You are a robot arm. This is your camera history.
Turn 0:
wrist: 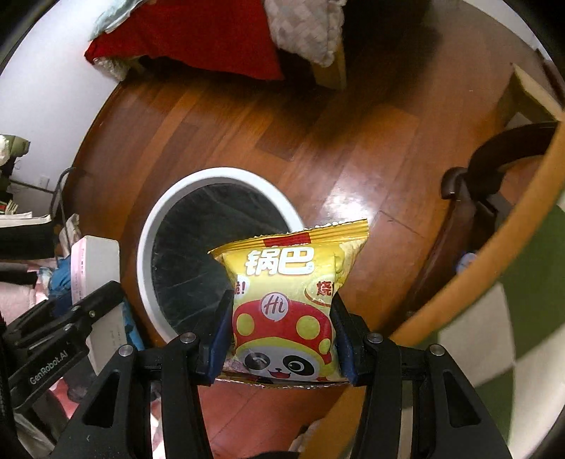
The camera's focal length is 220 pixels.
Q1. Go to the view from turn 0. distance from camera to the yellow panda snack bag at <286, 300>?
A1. About 3.6 in

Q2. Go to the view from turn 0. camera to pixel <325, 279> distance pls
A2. About 3.7 in

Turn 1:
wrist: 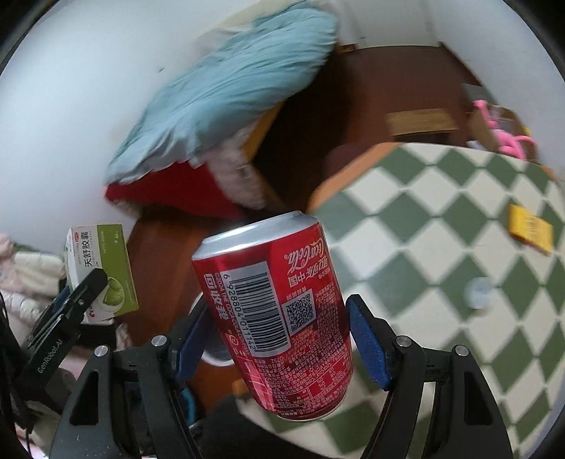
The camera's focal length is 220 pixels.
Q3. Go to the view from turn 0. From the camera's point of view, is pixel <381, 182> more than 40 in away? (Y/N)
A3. N

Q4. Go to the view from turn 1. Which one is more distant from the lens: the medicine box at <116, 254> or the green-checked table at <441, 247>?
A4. The green-checked table

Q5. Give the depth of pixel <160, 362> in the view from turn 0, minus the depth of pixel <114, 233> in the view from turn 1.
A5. -5.1 in

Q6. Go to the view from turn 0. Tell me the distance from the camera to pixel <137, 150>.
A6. About 28.4 in

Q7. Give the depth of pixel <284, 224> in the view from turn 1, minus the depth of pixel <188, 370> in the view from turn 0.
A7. 1.0 in

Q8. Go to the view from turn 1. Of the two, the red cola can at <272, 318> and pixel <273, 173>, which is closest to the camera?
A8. The red cola can at <272, 318>

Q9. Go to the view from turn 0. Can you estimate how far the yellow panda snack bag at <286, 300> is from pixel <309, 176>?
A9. About 17.7 in

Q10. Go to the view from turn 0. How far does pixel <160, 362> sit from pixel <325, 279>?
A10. About 3.0 in

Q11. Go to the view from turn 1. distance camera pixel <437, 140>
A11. About 23.3 in

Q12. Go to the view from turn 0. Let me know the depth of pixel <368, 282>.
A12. About 17.2 in

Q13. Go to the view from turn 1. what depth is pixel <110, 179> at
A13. About 47.9 in

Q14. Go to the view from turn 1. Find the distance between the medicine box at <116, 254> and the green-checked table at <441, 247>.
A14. About 16.5 in

